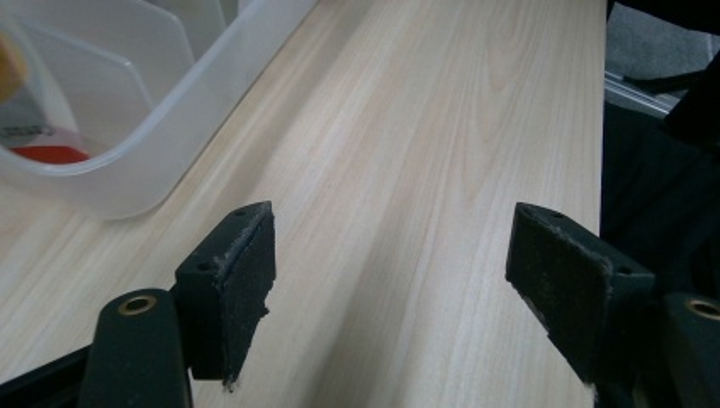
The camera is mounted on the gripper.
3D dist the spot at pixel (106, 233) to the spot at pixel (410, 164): 14.0 cm.
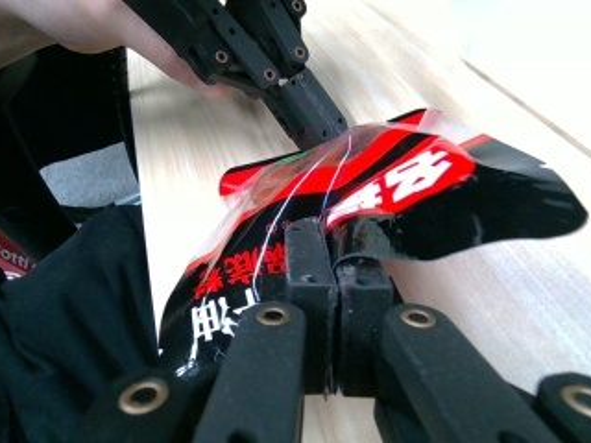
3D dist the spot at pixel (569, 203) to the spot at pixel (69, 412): 25.9 cm.
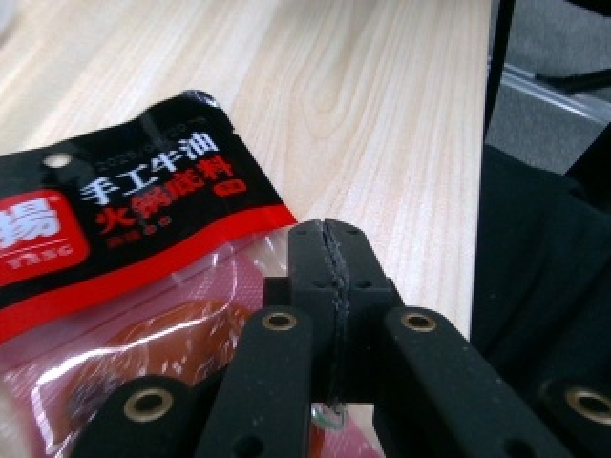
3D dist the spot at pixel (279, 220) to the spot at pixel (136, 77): 8.5 cm.
